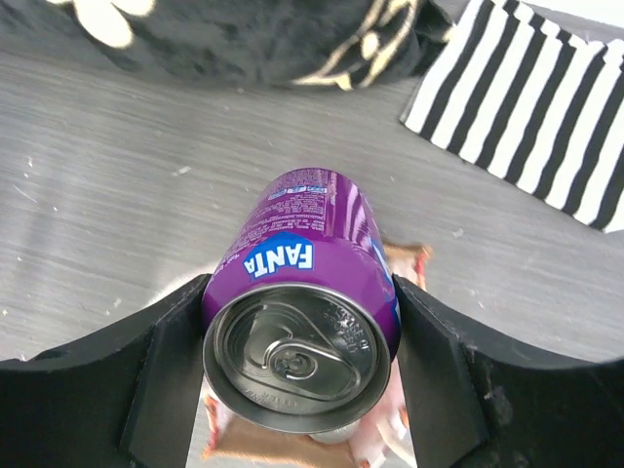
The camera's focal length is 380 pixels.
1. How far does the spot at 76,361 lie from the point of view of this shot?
about 68 mm
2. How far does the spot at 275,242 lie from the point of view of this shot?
about 111 mm
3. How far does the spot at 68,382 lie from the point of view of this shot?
about 61 mm
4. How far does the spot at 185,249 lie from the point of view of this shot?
about 457 mm
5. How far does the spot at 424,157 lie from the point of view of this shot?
about 465 mm
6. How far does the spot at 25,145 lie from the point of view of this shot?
about 466 mm
